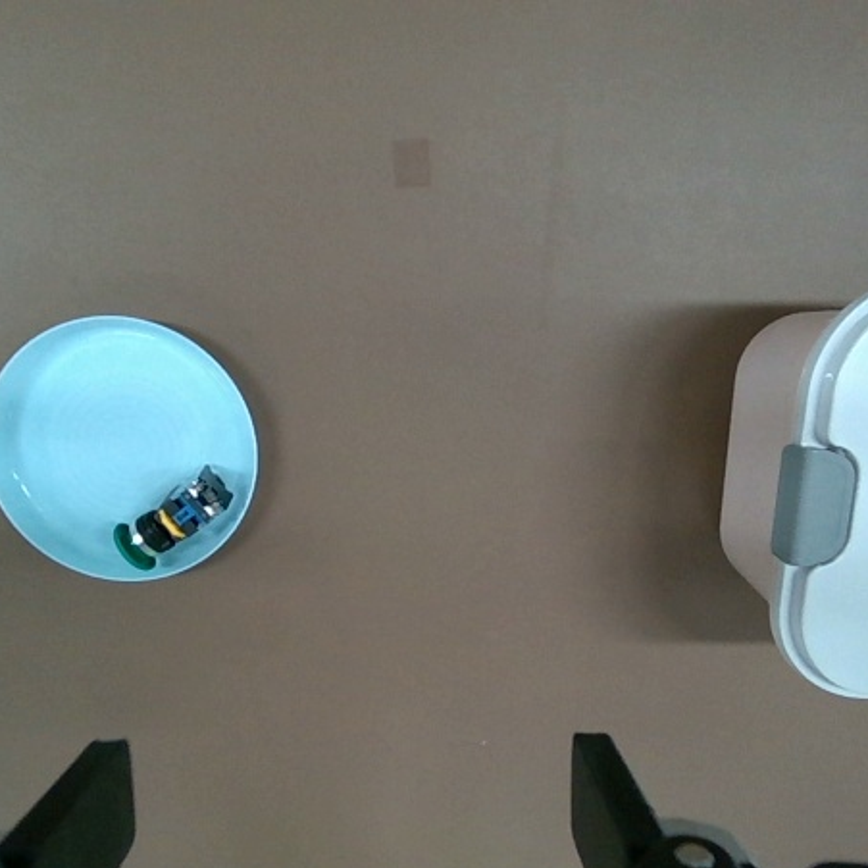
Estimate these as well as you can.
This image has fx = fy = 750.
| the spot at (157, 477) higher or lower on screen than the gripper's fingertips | higher |
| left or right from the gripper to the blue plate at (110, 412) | left |
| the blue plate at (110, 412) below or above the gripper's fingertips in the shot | above |
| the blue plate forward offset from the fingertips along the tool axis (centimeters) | 36.0 |
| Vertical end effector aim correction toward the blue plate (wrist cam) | up |
